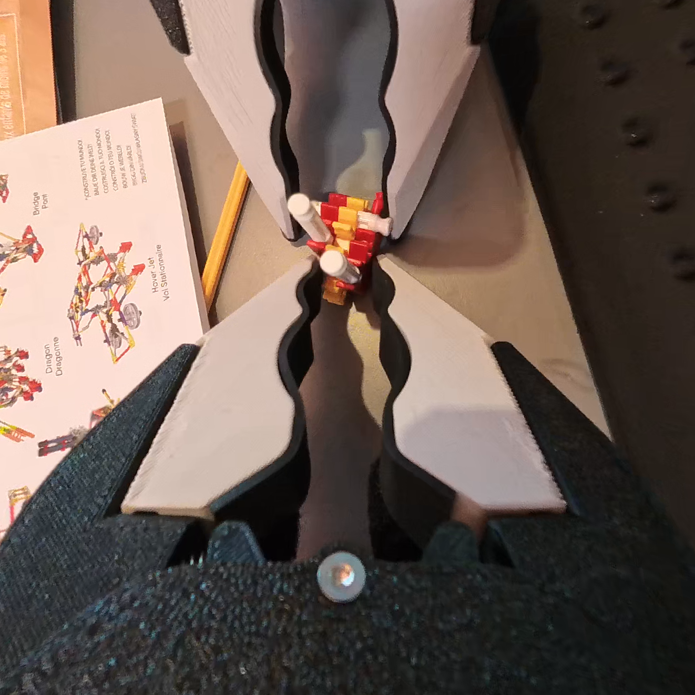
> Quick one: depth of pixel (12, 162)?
16.0 cm.
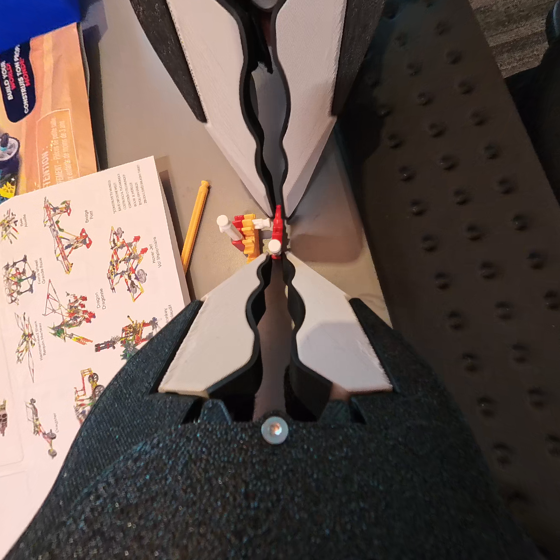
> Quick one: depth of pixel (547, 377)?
11.5 cm.
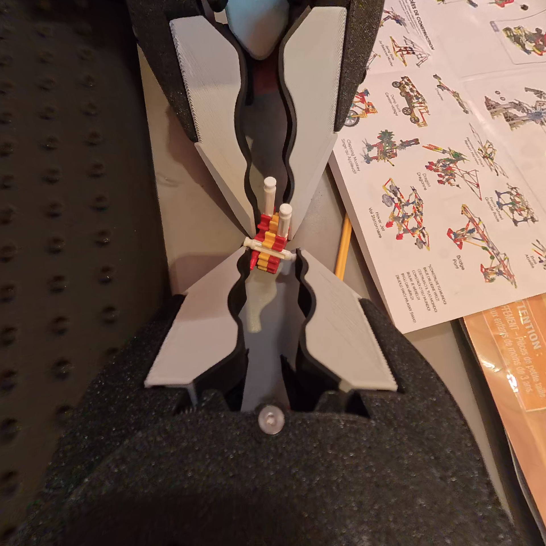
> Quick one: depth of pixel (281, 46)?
9.2 cm.
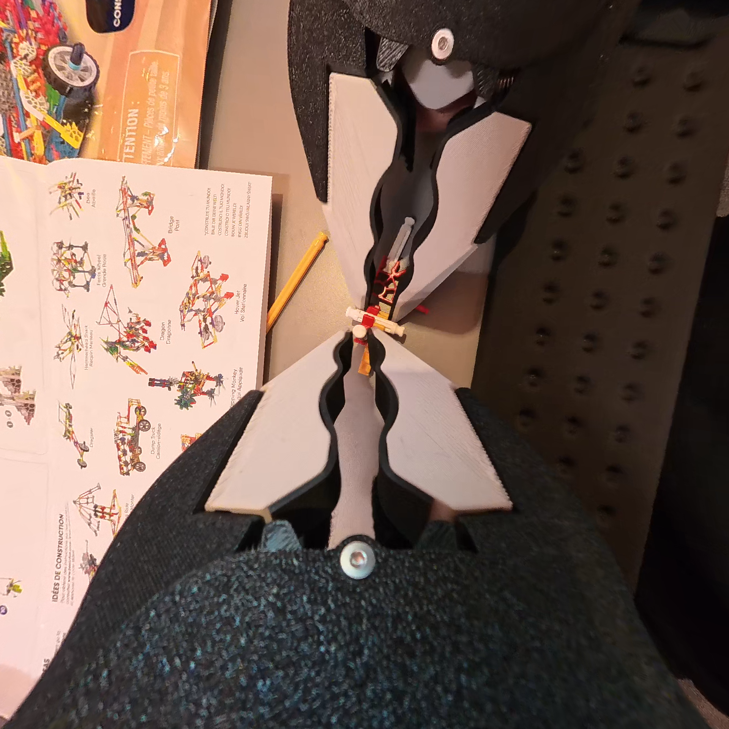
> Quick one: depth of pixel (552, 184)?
15.2 cm.
